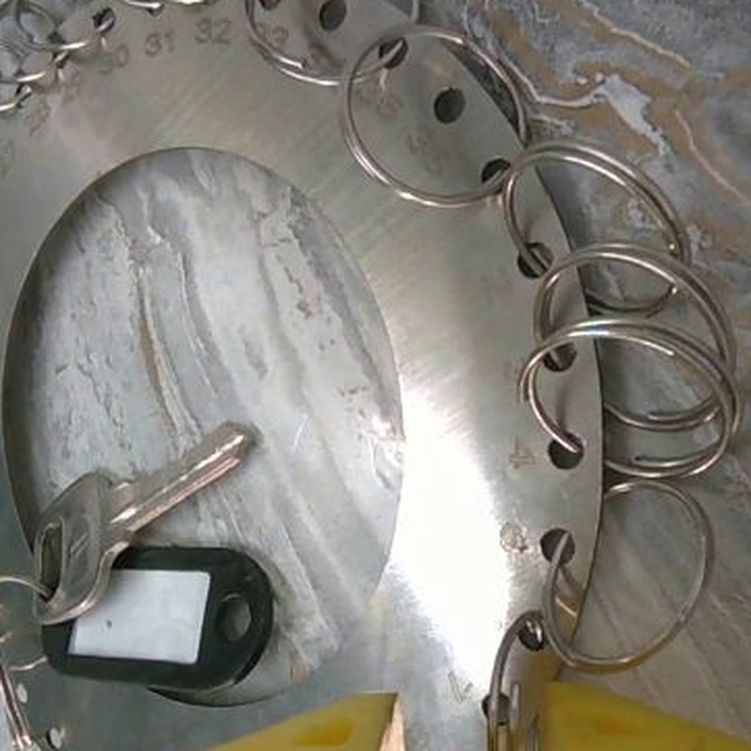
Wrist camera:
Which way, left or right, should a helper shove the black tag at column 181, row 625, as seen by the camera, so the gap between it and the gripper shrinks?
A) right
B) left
A) right

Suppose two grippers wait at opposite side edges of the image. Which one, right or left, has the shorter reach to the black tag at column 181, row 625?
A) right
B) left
B) left

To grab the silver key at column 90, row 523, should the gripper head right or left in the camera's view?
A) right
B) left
B) left

